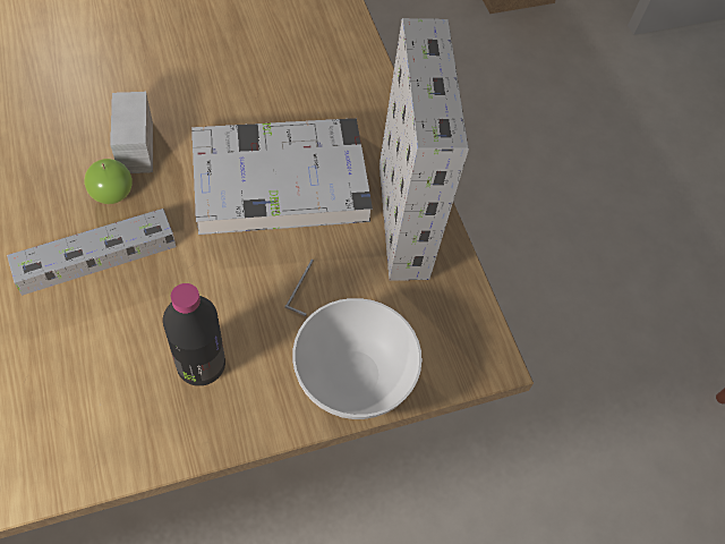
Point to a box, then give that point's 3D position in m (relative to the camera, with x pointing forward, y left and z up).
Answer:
[91,252], at (1.045, 0.353, 0.026)

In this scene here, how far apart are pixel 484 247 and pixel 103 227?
3.897ft

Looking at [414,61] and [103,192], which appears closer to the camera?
[414,61]

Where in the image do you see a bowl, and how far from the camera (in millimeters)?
(357, 358), 1031 millimeters

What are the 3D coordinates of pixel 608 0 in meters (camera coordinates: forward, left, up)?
(2.573, -0.789, 0.869)

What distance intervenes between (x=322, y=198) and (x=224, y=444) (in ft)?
1.188

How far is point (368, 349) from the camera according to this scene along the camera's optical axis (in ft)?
3.403

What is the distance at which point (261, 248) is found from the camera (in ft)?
3.636

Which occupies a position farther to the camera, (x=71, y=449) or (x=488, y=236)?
(x=488, y=236)

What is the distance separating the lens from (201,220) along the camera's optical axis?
108.5 cm

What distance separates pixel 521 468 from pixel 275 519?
0.546 metres

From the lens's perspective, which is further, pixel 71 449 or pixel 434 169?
pixel 71 449

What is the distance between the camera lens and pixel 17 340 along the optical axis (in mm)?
1012

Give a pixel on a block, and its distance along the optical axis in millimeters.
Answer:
(131, 132), 1111 millimeters

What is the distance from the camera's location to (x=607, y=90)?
237.2 centimetres

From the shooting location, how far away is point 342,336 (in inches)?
40.81

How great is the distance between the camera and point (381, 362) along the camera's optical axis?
3.379 feet

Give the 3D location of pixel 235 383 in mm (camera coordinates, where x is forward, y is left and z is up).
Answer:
(1006, 160, -140)

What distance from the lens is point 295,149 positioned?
1159 mm

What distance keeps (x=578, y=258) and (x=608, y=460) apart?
1.731ft
